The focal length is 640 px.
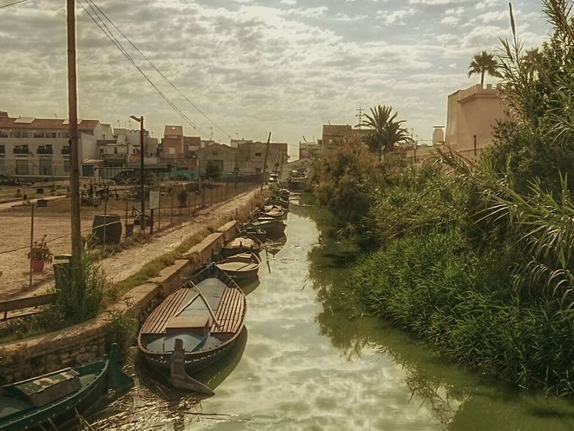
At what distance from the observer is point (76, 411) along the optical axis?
8894 mm

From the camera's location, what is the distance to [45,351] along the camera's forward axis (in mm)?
9814

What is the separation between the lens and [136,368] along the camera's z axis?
11.3 meters

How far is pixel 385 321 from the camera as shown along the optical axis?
15.2 metres

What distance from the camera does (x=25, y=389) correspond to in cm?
850

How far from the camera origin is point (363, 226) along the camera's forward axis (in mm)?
23142

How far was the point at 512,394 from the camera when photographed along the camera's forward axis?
10.1 metres

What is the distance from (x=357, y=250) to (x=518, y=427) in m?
15.6

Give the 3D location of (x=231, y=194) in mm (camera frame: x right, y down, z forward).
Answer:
(-4113, -1588, 48654)

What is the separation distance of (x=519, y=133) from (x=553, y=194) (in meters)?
1.77

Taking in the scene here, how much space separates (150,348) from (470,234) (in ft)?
22.2

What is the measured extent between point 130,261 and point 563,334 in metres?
11.9

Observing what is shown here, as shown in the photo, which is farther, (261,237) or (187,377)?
(261,237)

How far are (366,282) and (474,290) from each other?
516cm

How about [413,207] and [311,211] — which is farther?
[311,211]

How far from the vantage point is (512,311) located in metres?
11.3

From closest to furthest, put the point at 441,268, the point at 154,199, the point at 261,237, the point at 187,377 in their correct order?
the point at 187,377 < the point at 441,268 < the point at 154,199 < the point at 261,237

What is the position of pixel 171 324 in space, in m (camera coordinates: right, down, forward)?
(-2.08, 1.99, 11.73)

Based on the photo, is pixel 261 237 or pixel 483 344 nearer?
pixel 483 344

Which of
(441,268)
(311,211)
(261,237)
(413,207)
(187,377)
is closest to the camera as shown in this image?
(187,377)

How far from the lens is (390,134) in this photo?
42987 mm

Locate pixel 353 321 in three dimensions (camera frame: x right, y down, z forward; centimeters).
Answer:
(166, 260, 1554)

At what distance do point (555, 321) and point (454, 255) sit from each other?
4376mm
